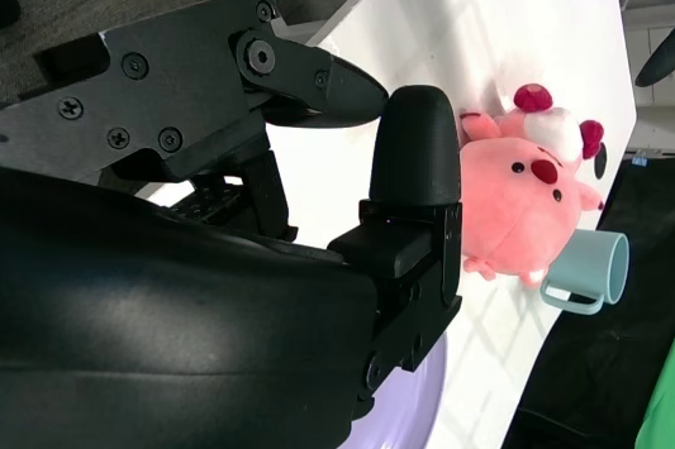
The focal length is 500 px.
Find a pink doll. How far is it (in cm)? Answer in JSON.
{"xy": [524, 199], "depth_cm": 39.8}
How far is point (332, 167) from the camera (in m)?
0.354
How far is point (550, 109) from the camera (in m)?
0.462
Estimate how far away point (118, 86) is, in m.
0.072
